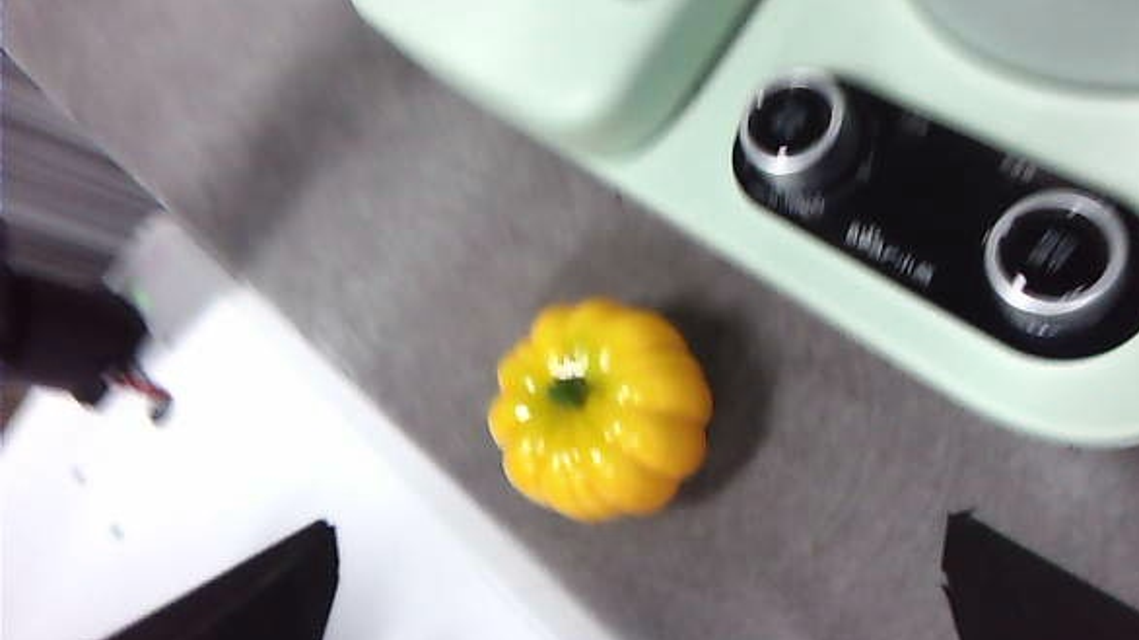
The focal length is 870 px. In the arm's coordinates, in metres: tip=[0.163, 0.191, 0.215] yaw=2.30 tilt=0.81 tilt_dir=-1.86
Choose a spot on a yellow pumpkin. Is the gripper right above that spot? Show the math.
Yellow pumpkin: at (603, 407)
Going straight down, the gripper lands at: (922, 582)
Gap right in the image: about -0.092 m
Gap up in the image: about 0.056 m
Image right, in the arm's axes = (cos(yaw), sin(yaw)) = (cos(2.30), sin(2.30)) = (-0.666, 0.746)
Image up, in the arm's axes = (-sin(yaw), cos(yaw)) = (-0.746, -0.666)
Move = gap right * image right + gap up * image up = -0.092 * (-0.666, 0.746) + 0.056 * (-0.746, -0.666) = (0.019, -0.106) m
New position = tip + move = (0.163, 0.191) + (0.019, -0.106) = (0.182, 0.085) m
Length of the move = sqrt(0.019^2 + (-0.106)^2) = 0.108 m
Lined up (within 0.02 m)? 0.108 >= 0.02, so no
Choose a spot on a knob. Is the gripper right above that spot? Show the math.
Knob: at (1056, 249)
Going straight down, the gripper lands at: (922, 582)
Gap right in the image: about 0.054 m
Gap up in the image: about 0.079 m
Image right, in the arm's axes = (cos(yaw), sin(yaw)) = (cos(2.30), sin(2.30)) = (-0.666, 0.746)
Image up, in the arm's axes = (-sin(yaw), cos(yaw)) = (-0.746, -0.666)
Move = gap right * image right + gap up * image up = 0.054 * (-0.666, 0.746) + 0.079 * (-0.746, -0.666) = (-0.095, -0.012) m
New position = tip + move = (0.163, 0.191) + (-0.095, -0.012) = (0.068, 0.179) m
Length of the move = sqrt((-0.095)^2 + (-0.012)^2) = 0.096 m
Lined up (within 0.02 m)? 0.096 >= 0.02, so no
